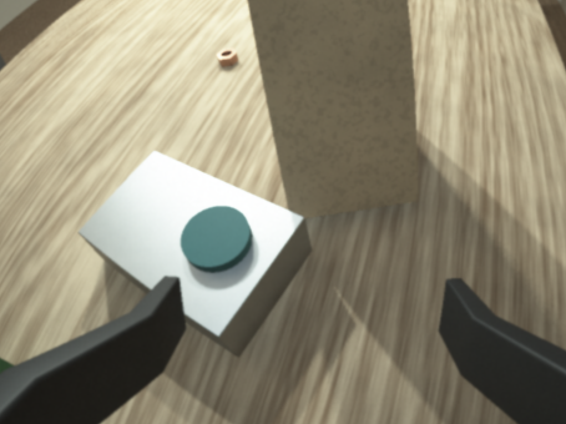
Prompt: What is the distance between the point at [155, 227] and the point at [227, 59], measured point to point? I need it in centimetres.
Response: 22.2

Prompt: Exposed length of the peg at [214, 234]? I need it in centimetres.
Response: 0.7

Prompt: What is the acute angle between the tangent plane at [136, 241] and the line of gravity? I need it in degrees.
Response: 90

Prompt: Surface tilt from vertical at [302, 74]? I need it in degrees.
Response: 20

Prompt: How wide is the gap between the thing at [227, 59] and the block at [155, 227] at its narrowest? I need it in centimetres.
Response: 15.5

